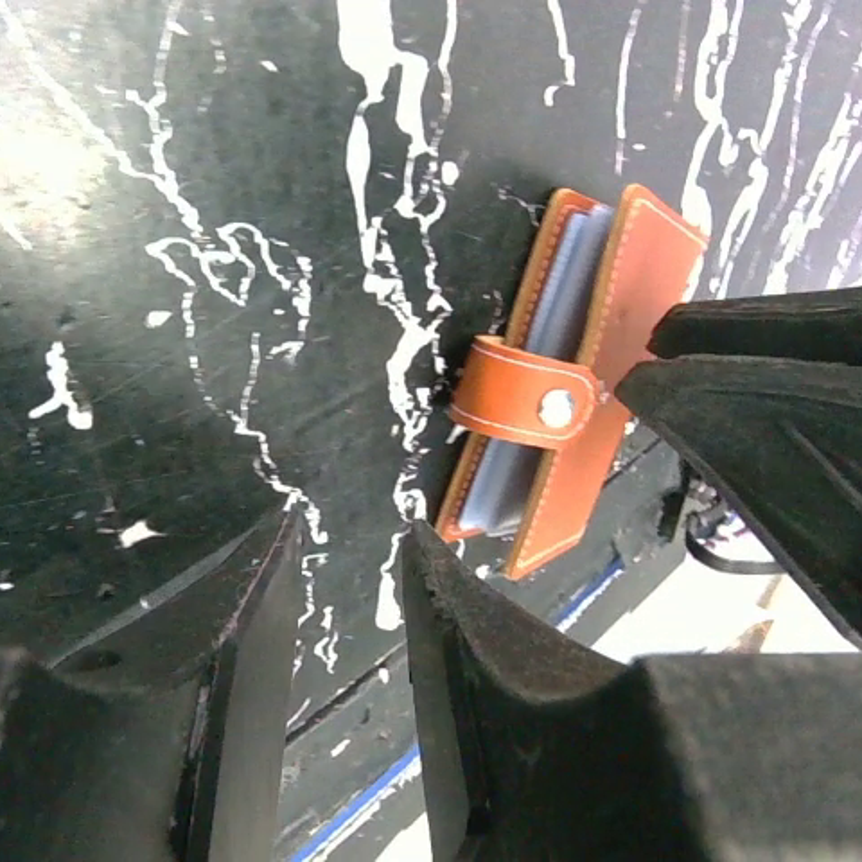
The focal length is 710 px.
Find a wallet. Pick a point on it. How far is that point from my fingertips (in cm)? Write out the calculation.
Where the fingertips would meet: at (348, 525), depth ~ 14.9 cm
Wallet: at (539, 412), depth ~ 16.8 cm
Forward = object depth - fingertip depth = 16.8 - 14.9 = 1.9 cm
Right of the fingertips ~ 4.5 cm
Down from the fingertips ~ -2.5 cm
Total distance = sqrt(forward**2 + right**2 + down**2) = sqrt(1.9**2 + 4.5**2 + (-2.5)**2) = 5.5 cm
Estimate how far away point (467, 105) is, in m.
0.145
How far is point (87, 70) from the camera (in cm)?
9.4
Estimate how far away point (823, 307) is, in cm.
16.2
